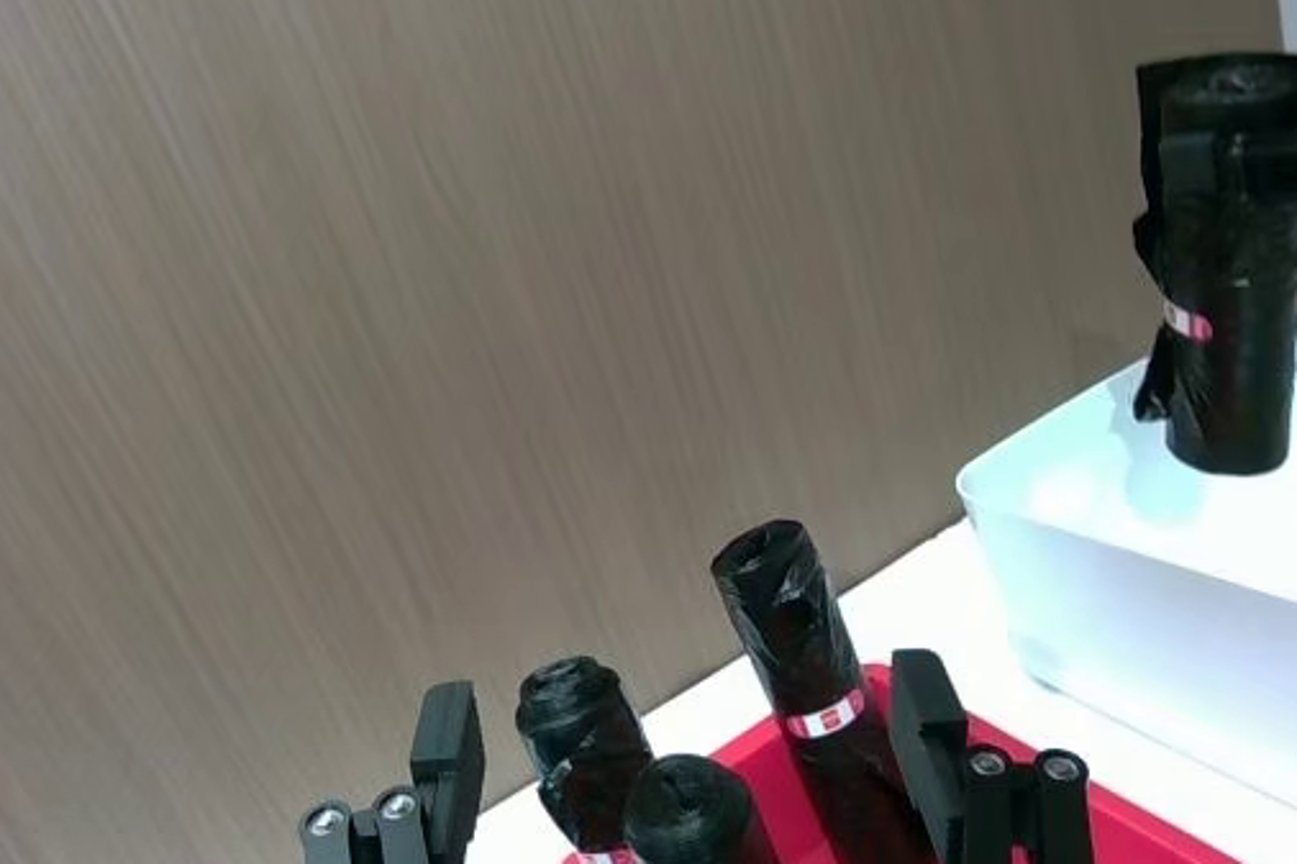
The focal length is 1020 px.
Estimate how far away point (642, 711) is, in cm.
61.0
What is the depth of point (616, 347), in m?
0.576
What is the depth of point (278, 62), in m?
0.484
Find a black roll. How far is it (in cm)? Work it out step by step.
Location: (772, 575)
Edges: (782, 726), (865, 690)
Size in the image = sqrt((865 - 782)^2 + (726 - 690)^2) = 90 px
Real size ≈ 3.7 cm
Distance = focal length * real size / size in the image = 1020 * 3.7 / 90 = 41.9 cm
